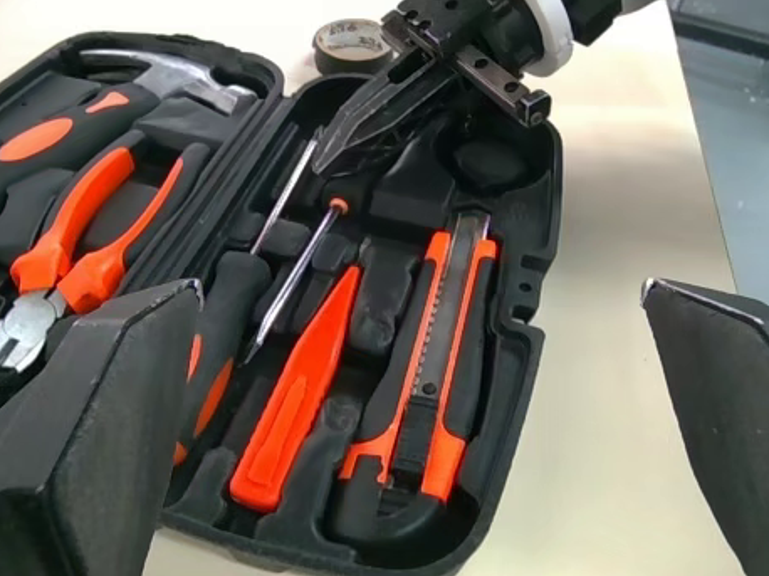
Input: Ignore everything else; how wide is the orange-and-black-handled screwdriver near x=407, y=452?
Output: Maybe 3.5 cm.
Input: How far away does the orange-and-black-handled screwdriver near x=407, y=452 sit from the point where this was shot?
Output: The depth is 22.1 cm.
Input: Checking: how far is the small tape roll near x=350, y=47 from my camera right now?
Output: It's 40.8 cm away.
